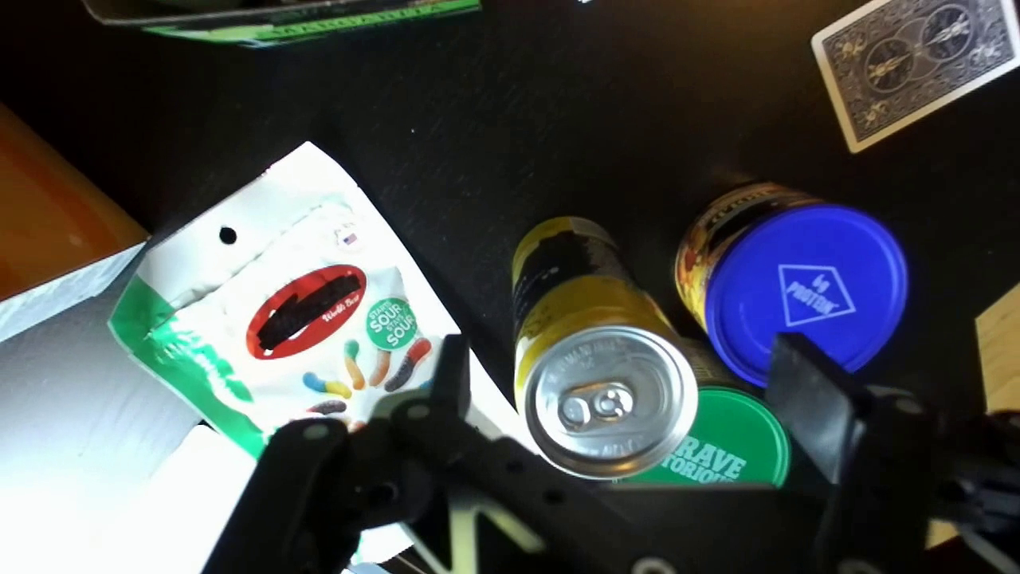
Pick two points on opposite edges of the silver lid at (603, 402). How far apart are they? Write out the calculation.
Real size ≈ 5.5 cm
Edge pixels: (525, 402), (696, 402)
Apparent size = 696 − 525 = 171 px
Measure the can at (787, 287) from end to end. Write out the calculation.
Real size ≈ 8.5 cm
Edge pixels: (756, 385), (817, 198)
Apparent size = √((817 − 756)² + (385 − 198)²) = 197 px
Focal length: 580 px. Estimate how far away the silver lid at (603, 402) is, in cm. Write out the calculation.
Depth = focal length × real size ÷ apparent size = 580 × 5.5 ÷ 171 = 18.7 cm
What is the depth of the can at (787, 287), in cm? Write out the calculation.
Depth = focal length × real size ÷ apparent size = 580 × 8.5 ÷ 197 = 25.0 cm
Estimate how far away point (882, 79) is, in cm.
28.2
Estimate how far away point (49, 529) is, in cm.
36.7
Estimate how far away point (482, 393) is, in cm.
33.6
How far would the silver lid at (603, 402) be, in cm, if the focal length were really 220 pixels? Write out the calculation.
Depth = focal length × real size ÷ apparent size = 220 × 5.5 ÷ 171 = 7.1 cm
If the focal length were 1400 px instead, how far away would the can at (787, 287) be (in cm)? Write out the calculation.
Depth = focal length × real size ÷ apparent size = 1400 × 8.5 ÷ 197 = 60.4 cm
